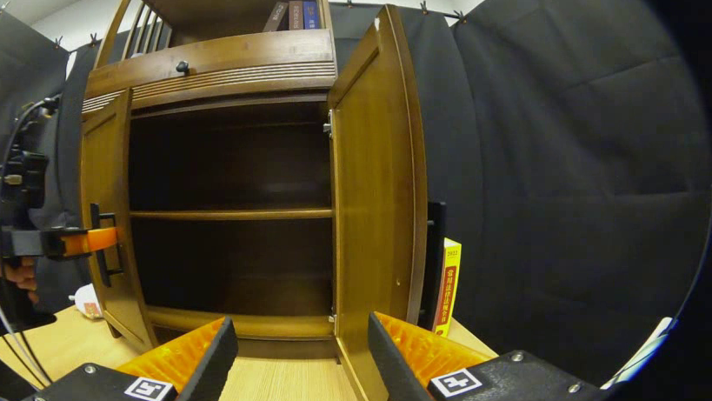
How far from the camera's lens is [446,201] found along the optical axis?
3.661ft

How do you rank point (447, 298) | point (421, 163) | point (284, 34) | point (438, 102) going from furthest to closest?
point (438, 102) > point (447, 298) > point (284, 34) > point (421, 163)

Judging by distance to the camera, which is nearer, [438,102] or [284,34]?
[284,34]

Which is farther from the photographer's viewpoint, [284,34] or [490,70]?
[490,70]

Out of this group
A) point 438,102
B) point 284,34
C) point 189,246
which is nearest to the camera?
point 284,34

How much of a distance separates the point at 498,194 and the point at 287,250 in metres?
0.868

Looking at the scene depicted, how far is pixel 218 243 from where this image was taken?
0.849m

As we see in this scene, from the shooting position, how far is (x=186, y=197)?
78.8 cm

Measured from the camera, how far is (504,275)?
101.2 centimetres

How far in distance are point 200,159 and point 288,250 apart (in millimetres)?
447

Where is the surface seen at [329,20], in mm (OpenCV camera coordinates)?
(-35, -444, 489)

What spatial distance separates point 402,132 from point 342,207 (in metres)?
0.267

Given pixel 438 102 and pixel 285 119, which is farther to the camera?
pixel 438 102

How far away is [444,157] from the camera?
1.107 m

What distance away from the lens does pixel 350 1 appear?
1055 mm

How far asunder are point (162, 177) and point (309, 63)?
656 millimetres

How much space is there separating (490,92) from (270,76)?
97.1cm

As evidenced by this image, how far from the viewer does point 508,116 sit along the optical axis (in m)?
0.958

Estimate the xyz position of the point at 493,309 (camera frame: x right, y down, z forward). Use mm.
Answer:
(632, 533, 1036)

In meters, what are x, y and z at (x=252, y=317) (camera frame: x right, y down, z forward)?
(-0.236, 0.328, 0.589)

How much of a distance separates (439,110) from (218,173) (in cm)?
91.8

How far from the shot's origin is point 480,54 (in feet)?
3.319

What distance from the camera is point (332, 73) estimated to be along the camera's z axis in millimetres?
469
